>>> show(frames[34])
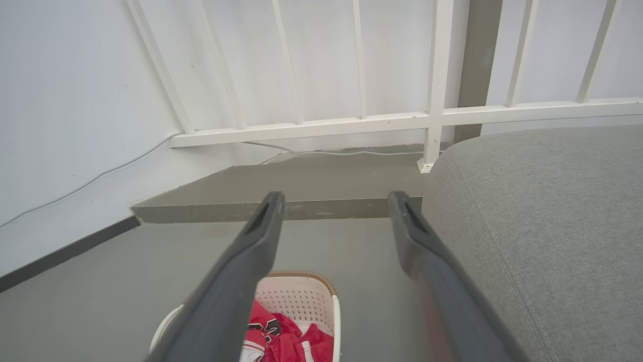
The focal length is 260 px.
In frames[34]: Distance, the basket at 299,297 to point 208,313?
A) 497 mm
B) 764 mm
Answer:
A) 497 mm
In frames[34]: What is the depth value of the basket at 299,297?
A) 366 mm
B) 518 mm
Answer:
B) 518 mm
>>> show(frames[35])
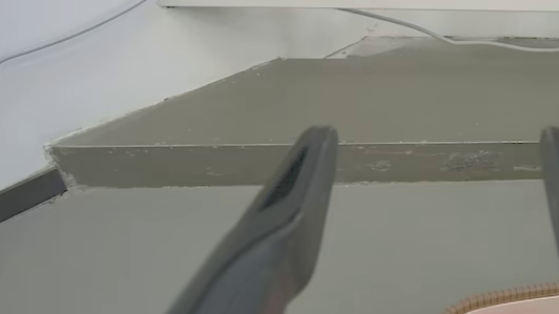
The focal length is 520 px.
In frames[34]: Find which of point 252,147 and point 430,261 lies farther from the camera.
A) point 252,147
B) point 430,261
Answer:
A) point 252,147
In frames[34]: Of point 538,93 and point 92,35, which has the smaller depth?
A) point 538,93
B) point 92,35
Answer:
B) point 92,35
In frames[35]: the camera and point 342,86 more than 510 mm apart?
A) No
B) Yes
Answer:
B) Yes
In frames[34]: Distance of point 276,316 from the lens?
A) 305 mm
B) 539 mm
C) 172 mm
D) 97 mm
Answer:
B) 539 mm
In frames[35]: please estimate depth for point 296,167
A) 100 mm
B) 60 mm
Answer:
A) 100 mm
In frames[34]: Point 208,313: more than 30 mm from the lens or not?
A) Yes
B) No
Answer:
A) Yes
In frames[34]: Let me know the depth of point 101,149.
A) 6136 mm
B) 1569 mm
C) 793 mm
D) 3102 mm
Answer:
C) 793 mm
